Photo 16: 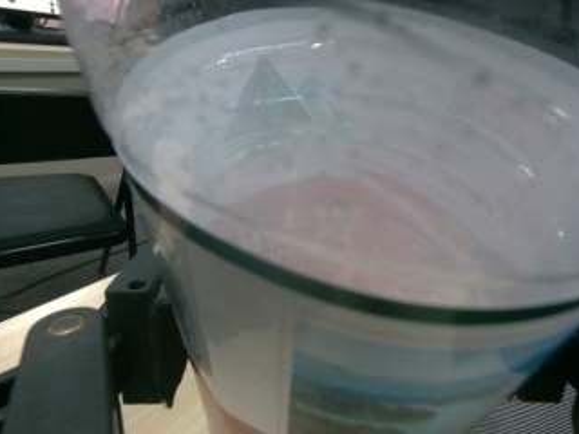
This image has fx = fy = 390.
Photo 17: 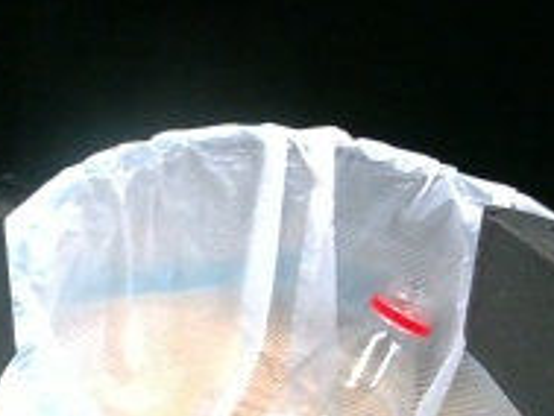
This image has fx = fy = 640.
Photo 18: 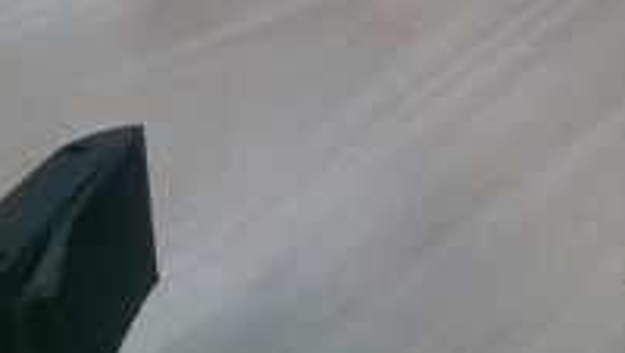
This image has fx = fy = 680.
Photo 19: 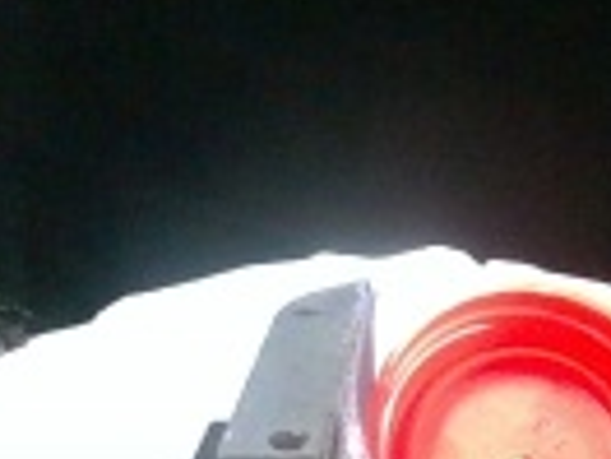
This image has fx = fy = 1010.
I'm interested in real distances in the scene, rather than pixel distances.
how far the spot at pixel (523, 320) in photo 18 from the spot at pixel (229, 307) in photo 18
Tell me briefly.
0.06 metres or so.
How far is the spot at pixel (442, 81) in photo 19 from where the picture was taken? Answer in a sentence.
Its depth is about 1.26 metres.
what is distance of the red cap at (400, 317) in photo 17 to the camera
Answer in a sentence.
I'd say 0.33 metres.
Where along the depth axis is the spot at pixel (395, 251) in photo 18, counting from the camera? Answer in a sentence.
I'd estimate 0.15 metres.
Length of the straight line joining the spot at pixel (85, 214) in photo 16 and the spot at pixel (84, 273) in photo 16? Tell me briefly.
roughly 0.53 metres
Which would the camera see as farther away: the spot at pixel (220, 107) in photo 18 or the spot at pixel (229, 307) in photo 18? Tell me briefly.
Probably the spot at pixel (220, 107) in photo 18.
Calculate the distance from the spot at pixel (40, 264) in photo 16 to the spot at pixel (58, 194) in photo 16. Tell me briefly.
0.53 metres or so.
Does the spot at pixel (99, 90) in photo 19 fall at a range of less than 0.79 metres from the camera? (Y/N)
N
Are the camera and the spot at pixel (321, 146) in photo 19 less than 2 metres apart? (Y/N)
Y
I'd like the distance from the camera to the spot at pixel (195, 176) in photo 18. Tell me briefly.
Approximately 0.16 metres.
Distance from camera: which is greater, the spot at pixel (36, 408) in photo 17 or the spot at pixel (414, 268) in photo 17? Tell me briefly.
Looks like the spot at pixel (414, 268) in photo 17.
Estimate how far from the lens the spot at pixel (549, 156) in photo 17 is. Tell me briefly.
Somewhere near 1.19 metres.
